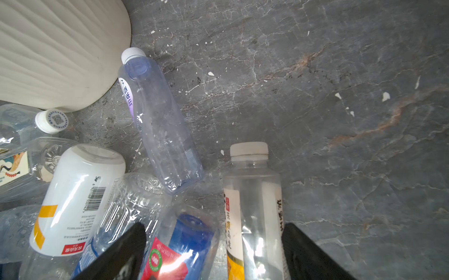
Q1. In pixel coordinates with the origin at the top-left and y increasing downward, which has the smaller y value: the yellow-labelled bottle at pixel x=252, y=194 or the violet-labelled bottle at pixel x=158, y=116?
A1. the violet-labelled bottle

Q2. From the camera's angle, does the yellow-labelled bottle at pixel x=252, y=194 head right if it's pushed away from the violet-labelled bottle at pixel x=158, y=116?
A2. yes

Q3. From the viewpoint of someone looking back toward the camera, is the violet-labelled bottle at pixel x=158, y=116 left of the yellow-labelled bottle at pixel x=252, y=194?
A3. no

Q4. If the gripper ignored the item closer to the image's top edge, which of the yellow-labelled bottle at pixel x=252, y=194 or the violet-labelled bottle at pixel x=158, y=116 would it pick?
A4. the yellow-labelled bottle

